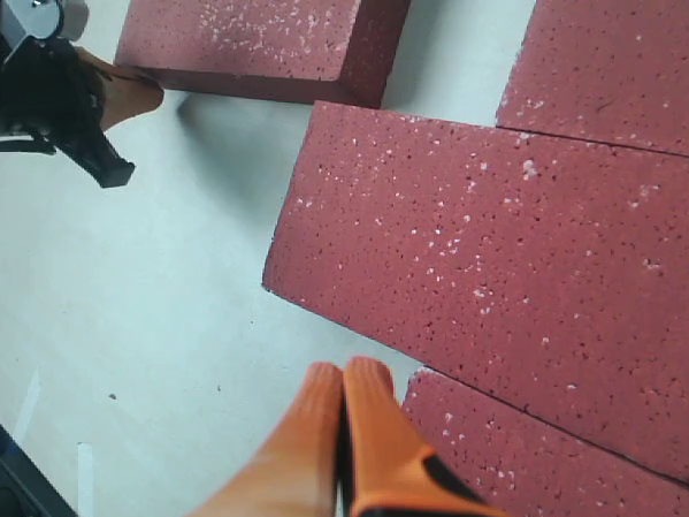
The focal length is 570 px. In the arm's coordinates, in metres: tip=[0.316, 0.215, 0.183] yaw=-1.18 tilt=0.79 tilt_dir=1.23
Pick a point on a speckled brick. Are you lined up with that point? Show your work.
Speckled brick: at (542, 267)
Going straight down, the gripper lands at: (552, 373)
Gap right in the image ≈ -0.002 m
Gap up in the image ≈ 0.044 m
Image right, in the arm's axes = (cos(yaw), sin(yaw)) = (cos(-1.18), sin(-1.18)) = (0.381, -0.925)
Image up, in the arm's axes = (-sin(yaw), cos(yaw)) = (0.925, 0.381)
Move = gap right * image right + gap up * image up = -0.002 * (0.381, -0.925) + 0.044 * (0.925, 0.381) = (0.040, 0.019) m
Goal = tip + move = (0.316, 0.215) + (0.040, 0.019) = (0.356, 0.234) m
Length of the move = sqrt(0.040^2 + 0.019^2) = 0.044 m
Lined up (within 0.02 m)? 0.044 >= 0.02, so no
